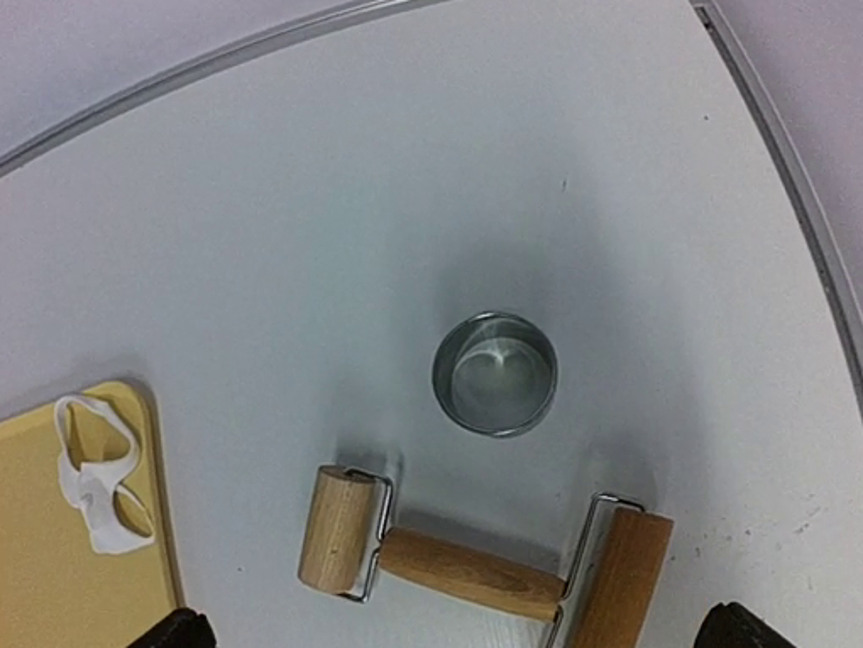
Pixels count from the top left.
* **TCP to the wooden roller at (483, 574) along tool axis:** 12.3 centimetres.
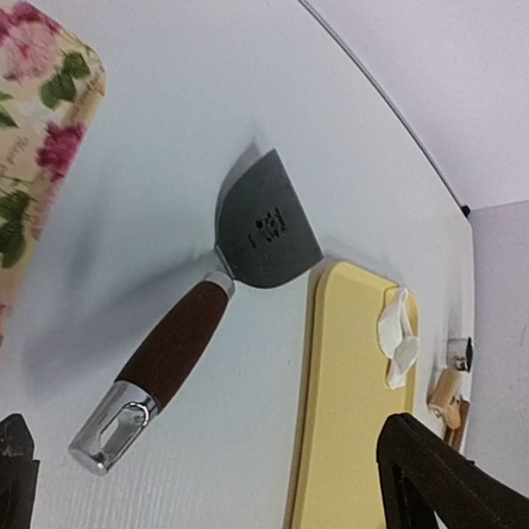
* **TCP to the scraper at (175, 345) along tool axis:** 7.2 centimetres.
